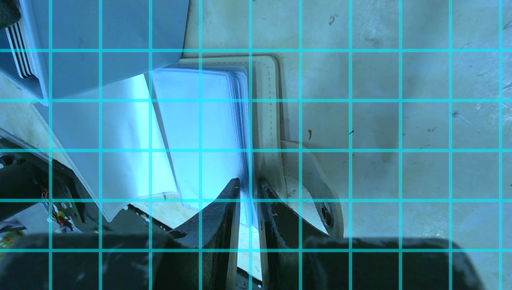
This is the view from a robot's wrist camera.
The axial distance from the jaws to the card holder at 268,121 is 0.5 inches.
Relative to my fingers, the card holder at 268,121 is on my right.
